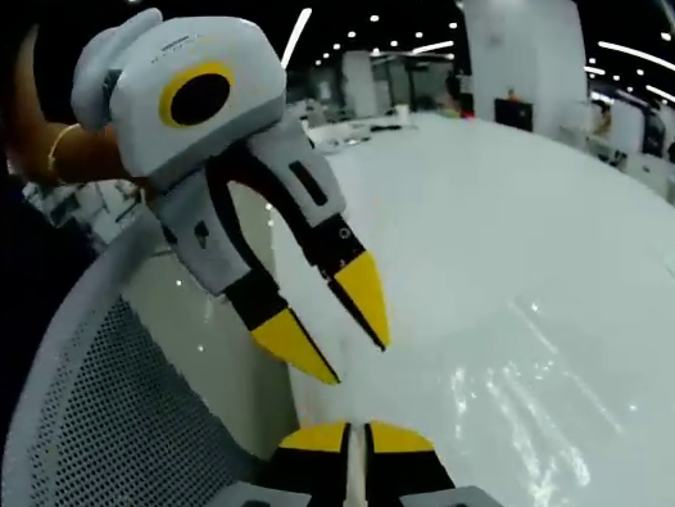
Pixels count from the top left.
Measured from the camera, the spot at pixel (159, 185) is 10.0 cm away.
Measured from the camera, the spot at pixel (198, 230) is 11.8 cm away.
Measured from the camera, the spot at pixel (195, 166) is 10.9 cm away.
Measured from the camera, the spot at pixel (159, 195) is 10.7 cm away.
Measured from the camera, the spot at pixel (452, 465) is 11.0 cm away.
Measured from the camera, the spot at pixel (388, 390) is 16.0 cm away.
